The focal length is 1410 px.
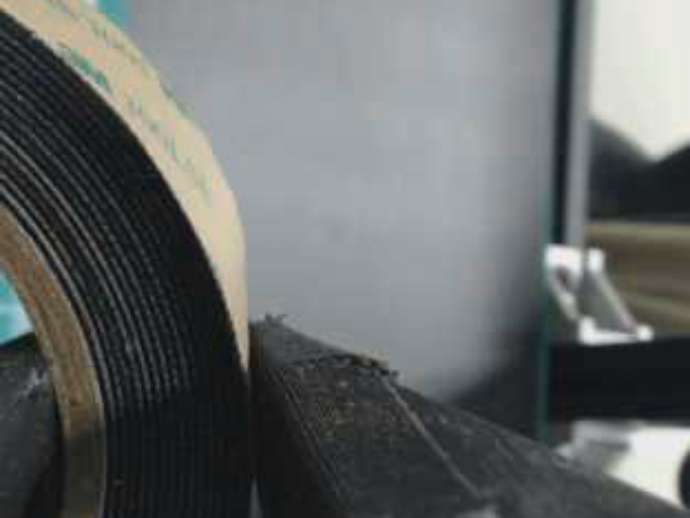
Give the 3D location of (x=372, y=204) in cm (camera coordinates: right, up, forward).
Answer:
(0.7, 1.4, 35.7)

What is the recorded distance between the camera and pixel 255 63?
34.7 centimetres

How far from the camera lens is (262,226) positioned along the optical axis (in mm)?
343

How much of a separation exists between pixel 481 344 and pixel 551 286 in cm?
2.7

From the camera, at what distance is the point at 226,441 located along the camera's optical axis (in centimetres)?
13.6

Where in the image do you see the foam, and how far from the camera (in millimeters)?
(105, 322), 131 millimeters

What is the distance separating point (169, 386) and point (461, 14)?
257 millimetres

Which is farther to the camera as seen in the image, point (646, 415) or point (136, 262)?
point (646, 415)

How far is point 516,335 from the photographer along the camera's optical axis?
37.2 cm

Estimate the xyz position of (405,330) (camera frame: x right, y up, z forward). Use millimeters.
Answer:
(15, -18, 358)

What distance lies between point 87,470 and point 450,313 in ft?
0.768

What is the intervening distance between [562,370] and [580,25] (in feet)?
0.312

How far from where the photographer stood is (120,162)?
127mm

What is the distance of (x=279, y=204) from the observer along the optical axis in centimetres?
34.6

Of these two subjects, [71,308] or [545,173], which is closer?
[71,308]

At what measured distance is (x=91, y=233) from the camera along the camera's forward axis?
0.129 metres

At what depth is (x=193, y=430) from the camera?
0.443 ft

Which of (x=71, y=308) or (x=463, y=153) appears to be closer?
(x=71, y=308)
